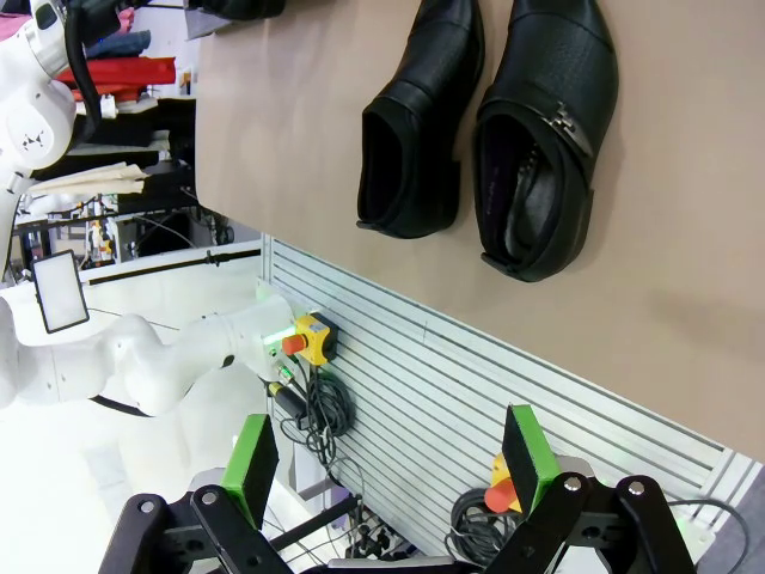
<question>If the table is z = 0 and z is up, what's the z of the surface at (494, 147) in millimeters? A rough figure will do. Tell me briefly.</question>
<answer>Its height is 76 mm.</answer>
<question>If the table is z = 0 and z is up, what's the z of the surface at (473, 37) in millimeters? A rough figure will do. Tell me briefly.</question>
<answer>Its height is 21 mm.</answer>
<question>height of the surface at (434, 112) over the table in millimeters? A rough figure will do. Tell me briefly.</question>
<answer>It's 60 mm up.</answer>
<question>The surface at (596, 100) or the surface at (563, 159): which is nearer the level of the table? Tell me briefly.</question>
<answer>The surface at (596, 100) is lower.</answer>
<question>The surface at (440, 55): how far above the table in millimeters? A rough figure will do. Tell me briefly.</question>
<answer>It's 50 mm up.</answer>
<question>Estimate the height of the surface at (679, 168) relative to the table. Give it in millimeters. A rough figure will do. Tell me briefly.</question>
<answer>It's 0 mm up.</answer>
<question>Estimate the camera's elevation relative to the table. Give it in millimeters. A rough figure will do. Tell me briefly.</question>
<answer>The camera is at 358 mm.</answer>
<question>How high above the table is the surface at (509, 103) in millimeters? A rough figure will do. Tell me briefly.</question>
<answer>It's 96 mm up.</answer>
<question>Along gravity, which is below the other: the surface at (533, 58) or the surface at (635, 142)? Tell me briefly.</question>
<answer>The surface at (635, 142) is lower.</answer>
